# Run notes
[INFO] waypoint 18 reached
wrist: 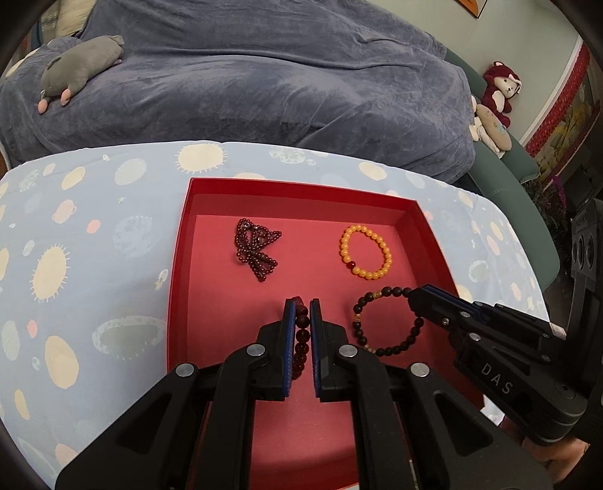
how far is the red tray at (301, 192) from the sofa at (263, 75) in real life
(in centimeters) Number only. 63.2
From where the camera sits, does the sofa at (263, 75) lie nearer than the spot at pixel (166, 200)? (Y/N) N
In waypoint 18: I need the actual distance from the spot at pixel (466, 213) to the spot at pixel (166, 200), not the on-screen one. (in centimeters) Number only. 50.5
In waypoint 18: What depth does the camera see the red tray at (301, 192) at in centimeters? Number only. 21.4
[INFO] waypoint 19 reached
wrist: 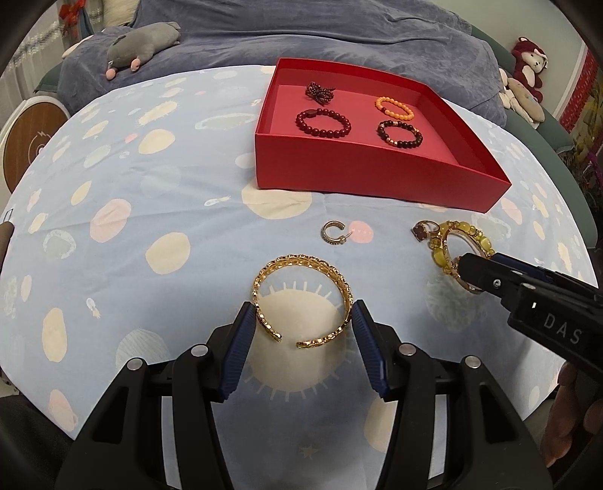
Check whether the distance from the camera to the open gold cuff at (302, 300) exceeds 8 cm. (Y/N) Y
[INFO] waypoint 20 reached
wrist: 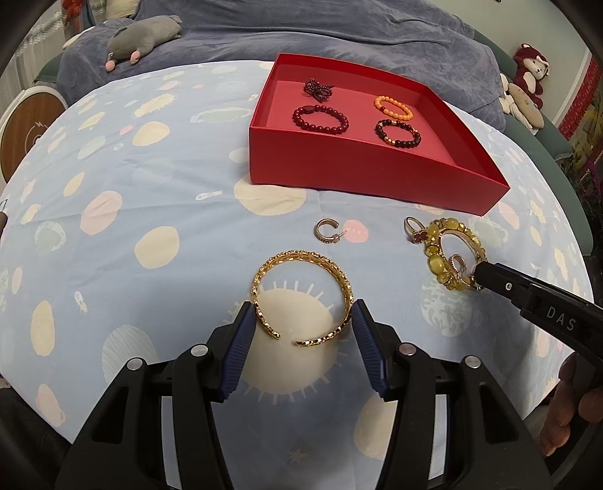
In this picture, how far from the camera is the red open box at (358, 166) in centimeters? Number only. 15.3
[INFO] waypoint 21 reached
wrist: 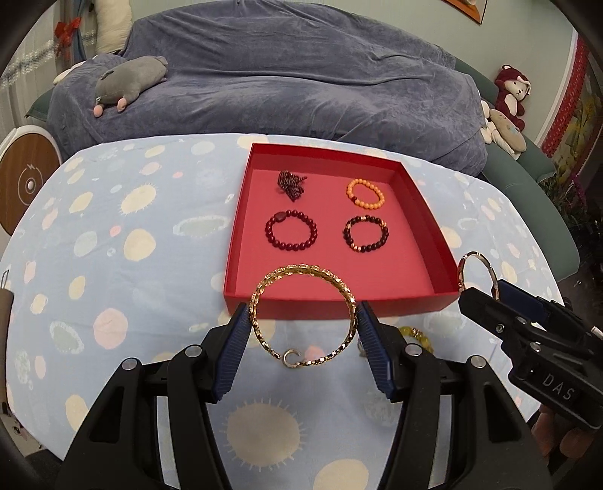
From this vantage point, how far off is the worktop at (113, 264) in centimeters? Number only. 20.9
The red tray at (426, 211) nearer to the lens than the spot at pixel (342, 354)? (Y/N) N
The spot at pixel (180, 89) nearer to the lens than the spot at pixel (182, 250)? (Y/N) N
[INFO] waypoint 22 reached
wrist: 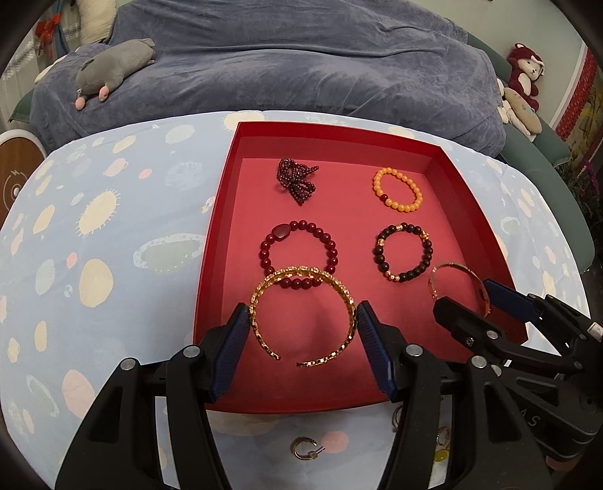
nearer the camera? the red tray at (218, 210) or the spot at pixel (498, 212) red tray at (218, 210)
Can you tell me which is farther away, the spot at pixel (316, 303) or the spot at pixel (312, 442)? spot at pixel (316, 303)
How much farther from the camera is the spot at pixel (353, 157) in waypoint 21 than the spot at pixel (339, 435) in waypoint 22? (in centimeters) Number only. 22.4
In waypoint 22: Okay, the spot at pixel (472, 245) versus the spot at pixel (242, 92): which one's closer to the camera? spot at pixel (472, 245)
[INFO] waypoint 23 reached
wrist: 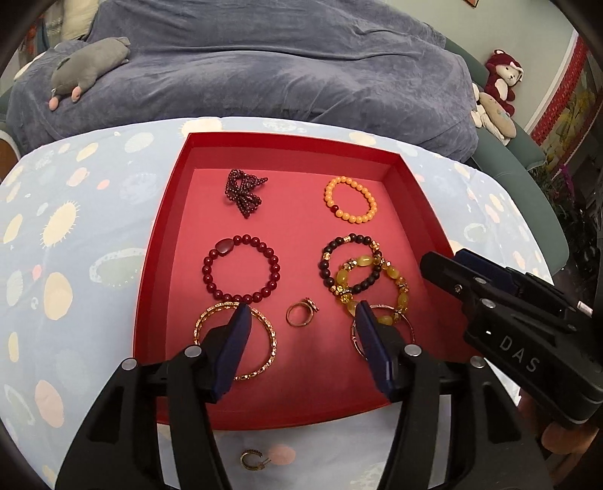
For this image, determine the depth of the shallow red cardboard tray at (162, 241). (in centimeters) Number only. 14.6
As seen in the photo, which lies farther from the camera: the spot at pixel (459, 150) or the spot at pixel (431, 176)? spot at pixel (459, 150)
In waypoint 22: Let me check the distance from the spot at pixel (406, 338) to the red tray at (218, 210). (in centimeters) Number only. 17.0
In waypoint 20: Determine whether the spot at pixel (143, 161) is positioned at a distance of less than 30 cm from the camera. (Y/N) Y
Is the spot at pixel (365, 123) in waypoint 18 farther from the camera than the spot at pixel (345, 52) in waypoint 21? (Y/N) N
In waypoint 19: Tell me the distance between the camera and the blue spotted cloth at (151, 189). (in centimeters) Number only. 17.0
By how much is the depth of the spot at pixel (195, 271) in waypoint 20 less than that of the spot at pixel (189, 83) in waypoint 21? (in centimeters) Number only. 65.0
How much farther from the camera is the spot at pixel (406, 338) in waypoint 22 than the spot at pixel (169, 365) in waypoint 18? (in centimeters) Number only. 5.9
